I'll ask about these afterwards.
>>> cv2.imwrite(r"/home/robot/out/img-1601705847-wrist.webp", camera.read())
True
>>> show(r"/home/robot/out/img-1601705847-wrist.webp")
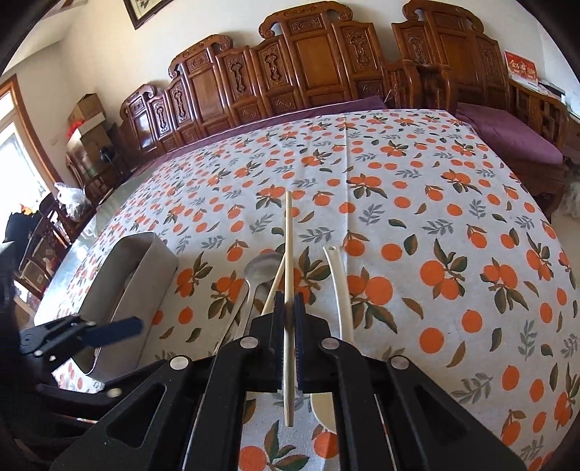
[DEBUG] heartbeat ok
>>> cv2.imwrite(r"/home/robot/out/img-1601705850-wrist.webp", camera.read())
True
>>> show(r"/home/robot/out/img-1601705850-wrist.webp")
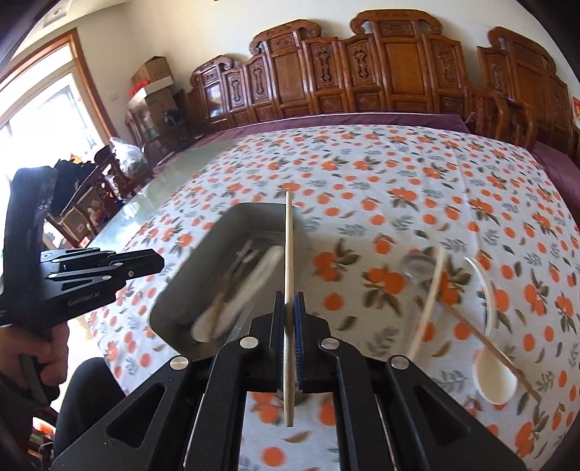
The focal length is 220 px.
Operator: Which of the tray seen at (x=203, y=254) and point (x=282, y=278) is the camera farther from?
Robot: the tray seen at (x=203, y=254)
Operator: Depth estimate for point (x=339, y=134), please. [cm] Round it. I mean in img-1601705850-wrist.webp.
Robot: 55 centimeters
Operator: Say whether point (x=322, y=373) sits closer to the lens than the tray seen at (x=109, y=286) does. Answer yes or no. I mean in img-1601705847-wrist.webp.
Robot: yes
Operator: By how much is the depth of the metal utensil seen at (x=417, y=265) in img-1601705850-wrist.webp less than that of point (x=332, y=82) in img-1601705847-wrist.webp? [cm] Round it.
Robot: 70 centimeters
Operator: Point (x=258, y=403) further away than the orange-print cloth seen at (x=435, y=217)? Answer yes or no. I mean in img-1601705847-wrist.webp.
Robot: no
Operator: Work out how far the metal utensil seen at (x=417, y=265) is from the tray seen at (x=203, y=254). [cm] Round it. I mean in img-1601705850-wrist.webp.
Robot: 26 centimeters
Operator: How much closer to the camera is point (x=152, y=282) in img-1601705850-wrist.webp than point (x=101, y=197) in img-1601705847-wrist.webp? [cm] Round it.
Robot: 100 centimeters
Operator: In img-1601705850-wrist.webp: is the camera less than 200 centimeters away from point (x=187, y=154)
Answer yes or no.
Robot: yes
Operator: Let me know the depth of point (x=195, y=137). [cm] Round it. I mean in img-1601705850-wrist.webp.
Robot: 172 centimeters
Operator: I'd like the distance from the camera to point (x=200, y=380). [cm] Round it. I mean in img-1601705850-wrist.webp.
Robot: 7 centimeters
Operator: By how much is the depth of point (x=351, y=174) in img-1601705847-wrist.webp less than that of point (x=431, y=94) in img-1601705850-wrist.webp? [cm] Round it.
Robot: 48 centimeters
